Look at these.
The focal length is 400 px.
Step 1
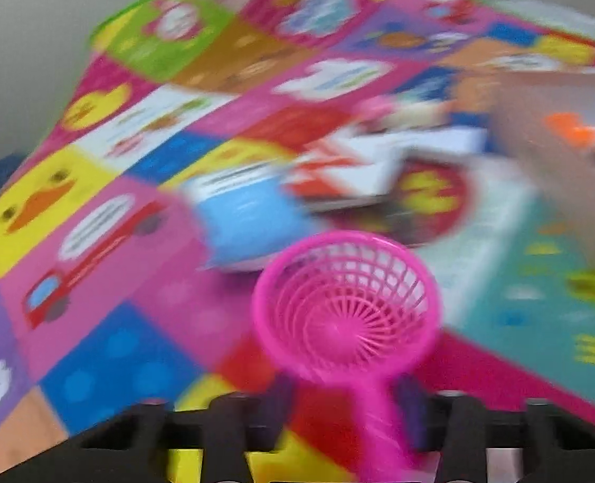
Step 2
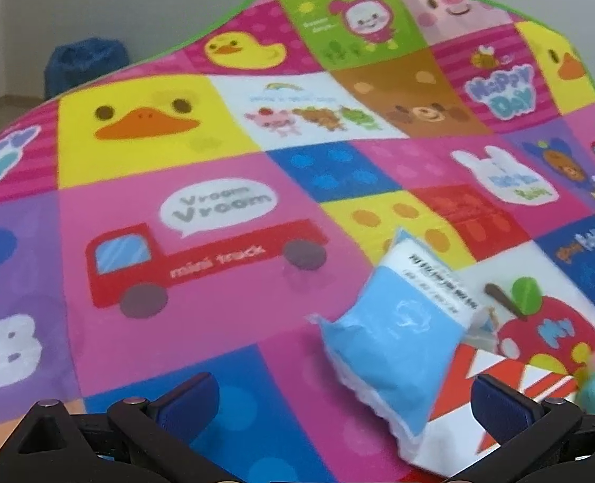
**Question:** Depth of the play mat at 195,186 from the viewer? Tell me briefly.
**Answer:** Somewhere near 310mm.

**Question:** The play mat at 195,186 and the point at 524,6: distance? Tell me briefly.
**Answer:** 1118mm or so.

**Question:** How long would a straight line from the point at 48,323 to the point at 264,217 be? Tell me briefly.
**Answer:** Around 164mm.

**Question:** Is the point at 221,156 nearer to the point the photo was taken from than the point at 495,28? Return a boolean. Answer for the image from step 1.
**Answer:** true

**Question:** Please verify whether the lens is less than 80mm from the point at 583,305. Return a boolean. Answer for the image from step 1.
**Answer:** false

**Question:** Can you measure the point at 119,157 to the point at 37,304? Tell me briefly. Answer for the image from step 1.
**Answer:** About 238mm.

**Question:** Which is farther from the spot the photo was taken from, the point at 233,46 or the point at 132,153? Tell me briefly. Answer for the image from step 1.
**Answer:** Probably the point at 233,46.

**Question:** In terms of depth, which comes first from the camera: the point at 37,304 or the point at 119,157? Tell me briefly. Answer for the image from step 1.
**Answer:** The point at 37,304 is closest.

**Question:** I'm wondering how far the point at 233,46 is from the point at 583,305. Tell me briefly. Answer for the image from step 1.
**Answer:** approx 666mm

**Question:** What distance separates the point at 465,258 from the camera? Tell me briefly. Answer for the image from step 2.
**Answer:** Somewhere near 292mm.

